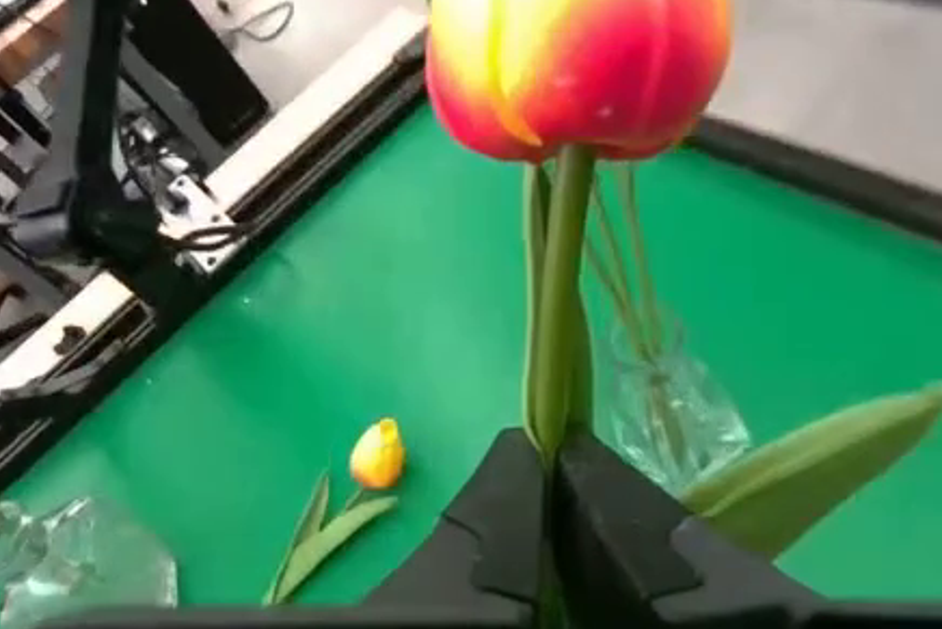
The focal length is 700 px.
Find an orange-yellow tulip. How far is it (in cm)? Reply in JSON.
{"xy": [580, 48], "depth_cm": 8.6}
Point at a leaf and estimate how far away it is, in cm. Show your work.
Position in the image: (316, 550)
Endpoints: (274, 588), (379, 498)
Apparent size = √((379 − 274)² + (588 − 498)²) = 138 px
True size ≈ 9.3 cm
Distance from the camera = focal length × true size / apparent size = 700 × 9.3 / 138 = 47.2 cm
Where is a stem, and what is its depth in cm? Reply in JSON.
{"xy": [556, 338], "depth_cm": 9.8}
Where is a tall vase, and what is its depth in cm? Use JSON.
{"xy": [74, 558], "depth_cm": 43.7}
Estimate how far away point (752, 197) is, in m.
0.484
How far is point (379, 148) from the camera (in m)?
0.722
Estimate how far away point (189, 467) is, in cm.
57.9
